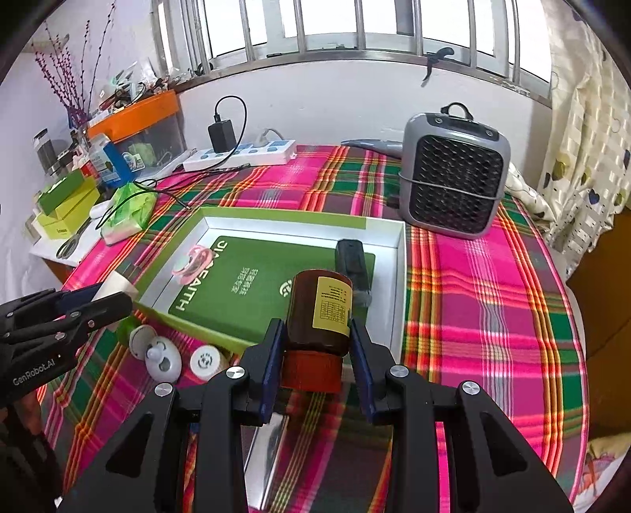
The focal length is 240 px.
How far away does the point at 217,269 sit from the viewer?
243mm

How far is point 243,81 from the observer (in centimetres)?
47.3

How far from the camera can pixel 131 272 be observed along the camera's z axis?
0.259 m

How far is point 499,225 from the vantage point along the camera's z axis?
0.260m

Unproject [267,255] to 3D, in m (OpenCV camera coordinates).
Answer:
(-0.048, -0.010, 0.250)

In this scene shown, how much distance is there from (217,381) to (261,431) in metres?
0.090

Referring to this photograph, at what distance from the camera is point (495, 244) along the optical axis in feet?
0.777

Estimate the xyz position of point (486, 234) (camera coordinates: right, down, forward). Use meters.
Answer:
(0.218, -0.038, 0.248)

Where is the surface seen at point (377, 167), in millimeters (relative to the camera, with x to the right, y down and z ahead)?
(109, -167, 382)

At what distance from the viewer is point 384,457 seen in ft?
0.379

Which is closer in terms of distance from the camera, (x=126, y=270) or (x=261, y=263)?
(x=261, y=263)

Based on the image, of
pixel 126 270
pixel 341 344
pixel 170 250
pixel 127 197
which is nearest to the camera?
pixel 341 344

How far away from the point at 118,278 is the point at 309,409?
0.554ft

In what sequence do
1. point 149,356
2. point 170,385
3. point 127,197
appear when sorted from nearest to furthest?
1. point 170,385
2. point 149,356
3. point 127,197

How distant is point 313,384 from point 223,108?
2.289ft

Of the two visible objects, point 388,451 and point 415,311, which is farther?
point 415,311

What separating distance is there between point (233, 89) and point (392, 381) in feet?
2.281

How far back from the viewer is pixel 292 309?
0.364 ft

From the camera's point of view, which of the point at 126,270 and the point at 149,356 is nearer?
the point at 149,356

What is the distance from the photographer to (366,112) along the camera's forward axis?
0.494 metres

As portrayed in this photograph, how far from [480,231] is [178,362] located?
0.317 m

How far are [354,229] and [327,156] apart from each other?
25.4 cm

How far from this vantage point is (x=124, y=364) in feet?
0.556
